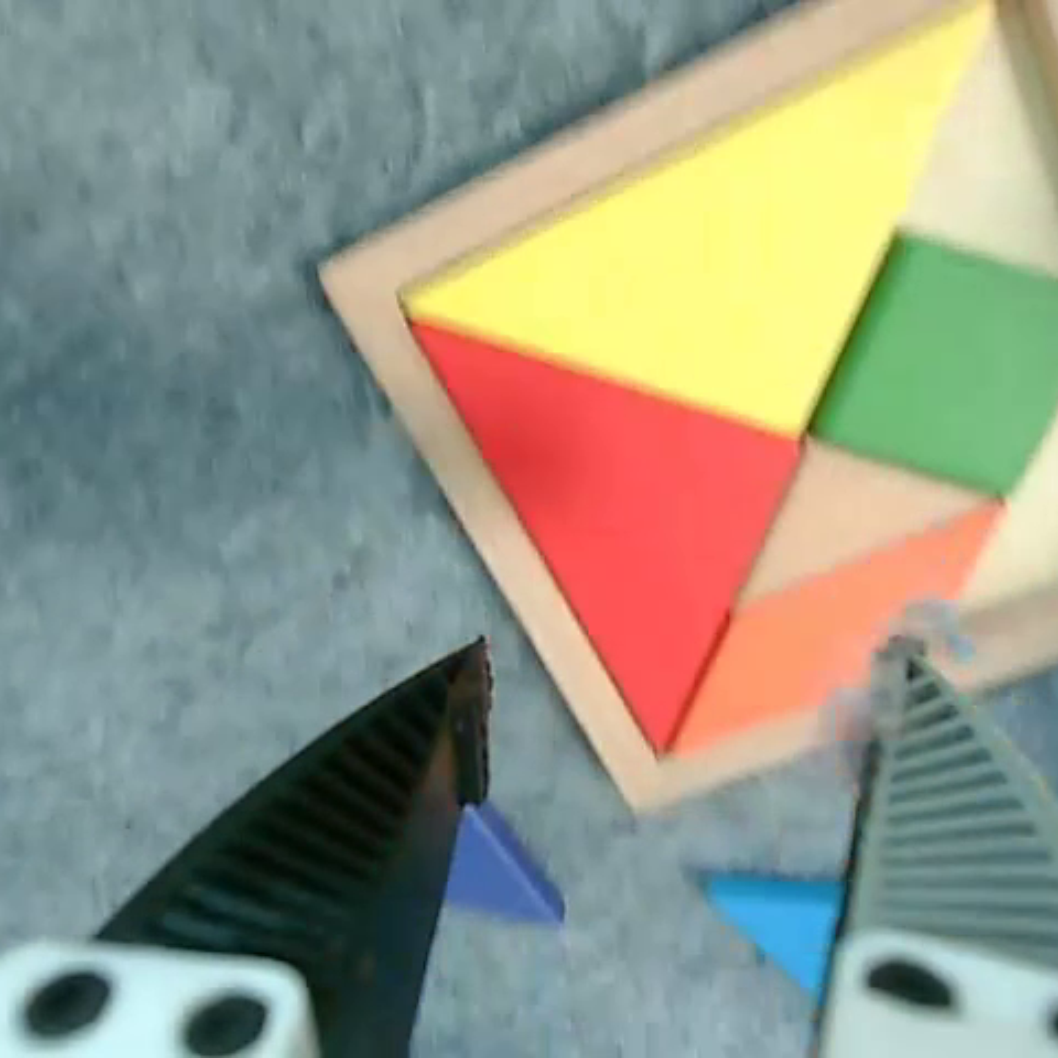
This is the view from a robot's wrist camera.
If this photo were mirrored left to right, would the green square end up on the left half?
Yes
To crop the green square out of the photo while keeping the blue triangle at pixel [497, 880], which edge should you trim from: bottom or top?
Top
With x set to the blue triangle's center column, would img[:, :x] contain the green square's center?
No
